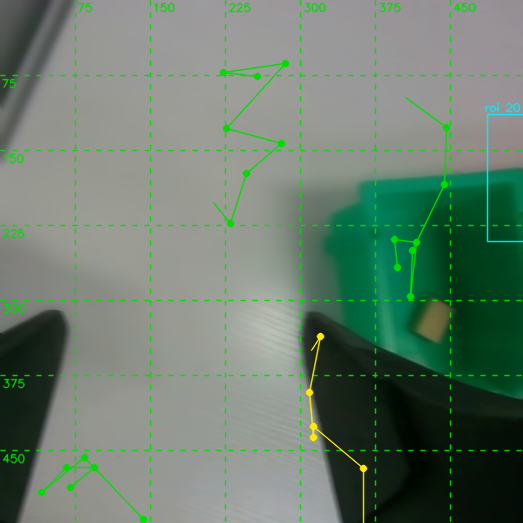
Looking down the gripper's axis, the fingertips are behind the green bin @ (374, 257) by 9.7 cm.
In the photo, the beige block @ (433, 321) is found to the right of the gripper.
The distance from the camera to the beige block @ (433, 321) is 33.7 cm.
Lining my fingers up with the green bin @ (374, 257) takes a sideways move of 11.6 cm to the right.
